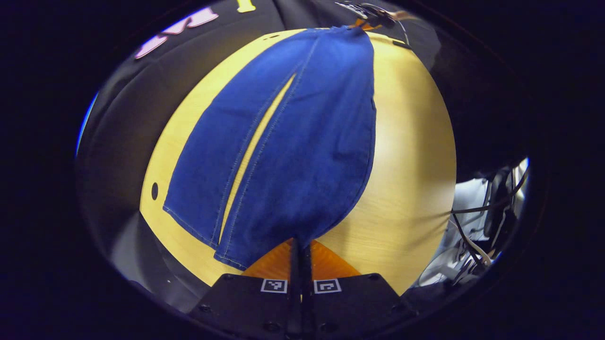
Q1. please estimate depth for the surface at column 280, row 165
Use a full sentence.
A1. In this image, the depth of the surface at column 280, row 165 is roughly 16.9 cm.

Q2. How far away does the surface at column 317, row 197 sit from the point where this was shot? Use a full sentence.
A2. The camera is separated from the surface at column 317, row 197 by 15.7 cm.

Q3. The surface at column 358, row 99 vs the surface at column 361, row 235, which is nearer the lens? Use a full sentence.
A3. Of the surface at column 358, row 99 and the surface at column 361, row 235, the camera is closer to the surface at column 361, row 235.

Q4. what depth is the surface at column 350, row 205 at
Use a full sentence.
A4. The surface at column 350, row 205 has a depth from the camera of 15.1 cm.

